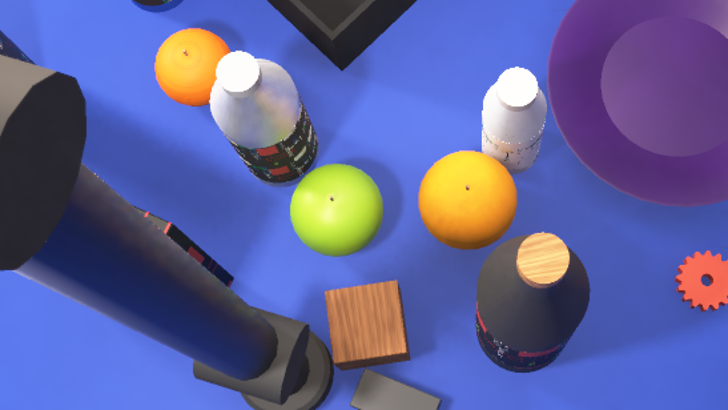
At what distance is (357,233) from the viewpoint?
941mm

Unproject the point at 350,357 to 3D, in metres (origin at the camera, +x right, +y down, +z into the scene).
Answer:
(-0.010, 0.117, 0.919)

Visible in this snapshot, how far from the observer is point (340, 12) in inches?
41.11

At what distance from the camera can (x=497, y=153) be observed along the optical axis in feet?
3.11

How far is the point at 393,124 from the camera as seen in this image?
3.343ft

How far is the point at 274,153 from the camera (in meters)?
0.92

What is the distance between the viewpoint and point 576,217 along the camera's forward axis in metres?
0.99

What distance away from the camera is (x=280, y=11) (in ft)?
3.43

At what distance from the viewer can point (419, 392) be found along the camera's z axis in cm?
94.0

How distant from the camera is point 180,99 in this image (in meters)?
1.00
